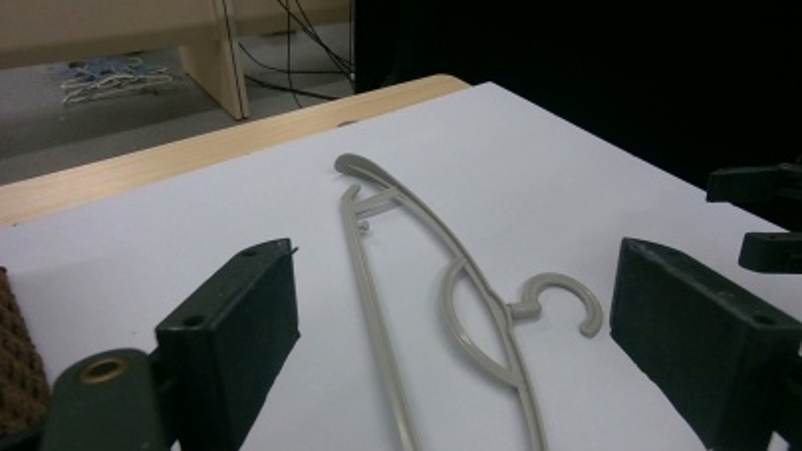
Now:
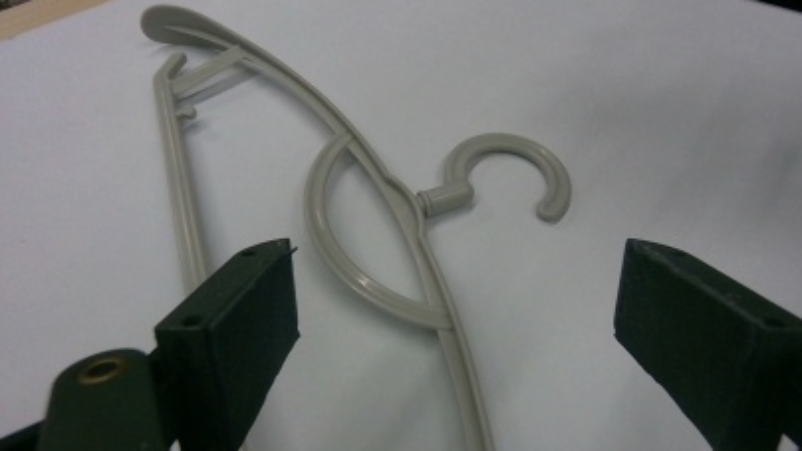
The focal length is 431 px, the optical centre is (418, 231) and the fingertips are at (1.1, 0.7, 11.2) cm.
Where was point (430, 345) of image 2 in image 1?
[513, 397]
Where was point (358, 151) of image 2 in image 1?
[471, 271]
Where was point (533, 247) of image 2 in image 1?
[577, 351]
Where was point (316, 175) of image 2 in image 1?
[447, 281]
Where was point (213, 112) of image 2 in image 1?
[375, 226]
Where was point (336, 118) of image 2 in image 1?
[457, 246]
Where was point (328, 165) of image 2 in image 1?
[453, 277]
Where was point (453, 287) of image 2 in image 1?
[527, 364]
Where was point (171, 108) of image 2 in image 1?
[354, 220]
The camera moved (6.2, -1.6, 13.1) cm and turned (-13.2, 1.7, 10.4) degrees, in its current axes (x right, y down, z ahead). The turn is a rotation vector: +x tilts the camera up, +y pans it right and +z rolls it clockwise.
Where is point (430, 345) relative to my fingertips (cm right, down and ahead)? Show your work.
Match in image 1: (513, 397)
Lens distortion: small
Without the rotation = (513, 397) rotated by (13.2, -1.7, -10.4) degrees = (513, 273)
Disparity in x = 513 - 430 = 83 px
Pixels from centre = 513 - 418 = 95 px
Depth = (focal length * move right - pixels from centre * move ahead) / disparity = (431 * 6.2 - 95 * 13.1) / 83 = (2672.2 - 1244.5) / 83 = 1427.7 / 83 = 17.2 cm
Right of the camera = (x - centre x) * depth / focal length = (430 - 418) * 17.2 / 431 = 0.5 cm
Down from the camera = (y - centre y) * depth / focal length = (345 - 231) * 17.2 / 431 = 4.5 cm
Offset = (right, down, depth) - fingertips = (0.5, 4.5, 17.2) - (1.1, 0.7, 11.2) = (-0.6, 3.8, 6.0) cm
If I closed now, would that point be between the fingertips? no
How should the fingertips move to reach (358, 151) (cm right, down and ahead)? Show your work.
Match in image 1: (471, 271)
Lens distortion: small
Without the rotation = (471, 271) rotated by (13.2, -1.7, -10.4) degrees = (456, 163)
Disparity in x = 456 - 358 = 98 px
Pixels from centre = 456 - 418 = 38 px
Depth = (focal length * move right - pixels from centre * move ahead) / disparity = (431 * 6.2 - 38 * 13.1) / 98 = (2672.2 - 497.8) / 98 = 2174.4 / 98 = 22.2 cm
Right of the camera = (x - centre x) * depth / focal length = (358 - 418) * 22.2 / 431 = -3.1 cm
Down from the camera = (y - centre y) * depth / focal length = (151 - 231) * 22.2 / 431 = -4.1 cm
Offset = (right, down, depth) - fingertips = (-3.1, -4.1, 22.2) - (1.1, 0.7, 11.2) = (-4.2, -4.8, 11.0) cm
If I closed now, would that point be between the fingertips? no
